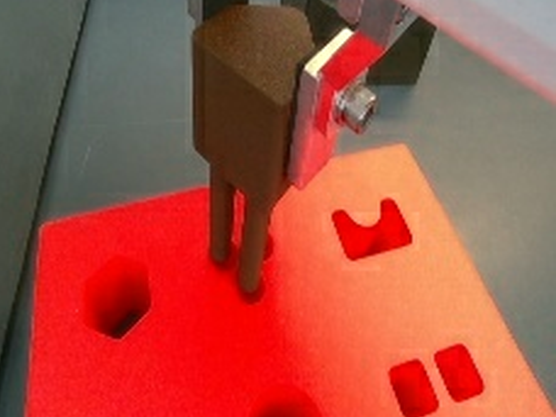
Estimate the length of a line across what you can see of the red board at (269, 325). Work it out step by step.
True size ≈ 23.4 cm
Edge pixels: (35, 325), (503, 325)
Size in the image = 503 − 35 = 468 px
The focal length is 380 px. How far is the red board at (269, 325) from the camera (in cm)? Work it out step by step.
Depth = focal length × true size ÷ size in the image = 380 × 23.4 ÷ 468 = 19.0 cm
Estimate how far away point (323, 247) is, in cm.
21.1
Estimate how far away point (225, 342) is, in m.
0.184
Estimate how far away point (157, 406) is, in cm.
16.9
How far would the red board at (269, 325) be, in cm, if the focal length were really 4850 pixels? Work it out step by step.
Depth = focal length × true size ÷ size in the image = 4850 × 23.4 ÷ 468 = 242.5 cm
